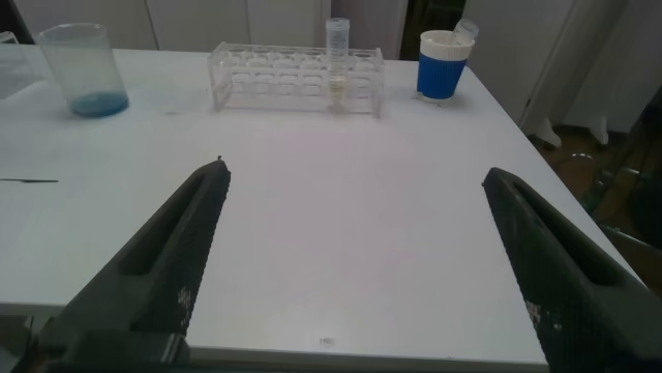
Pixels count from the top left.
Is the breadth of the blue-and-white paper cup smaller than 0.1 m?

yes

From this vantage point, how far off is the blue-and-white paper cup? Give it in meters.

0.472

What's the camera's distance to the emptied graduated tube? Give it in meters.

0.425

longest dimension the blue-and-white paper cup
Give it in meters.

0.102

